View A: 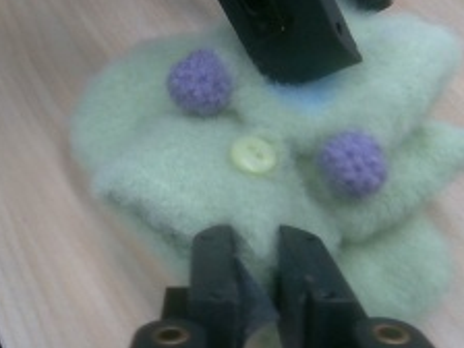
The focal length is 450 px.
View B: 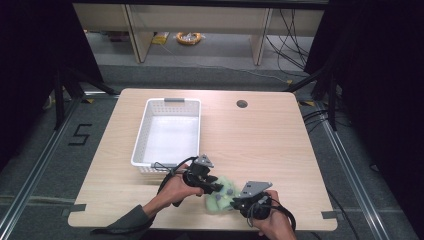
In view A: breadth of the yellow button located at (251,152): 0.4 inches.
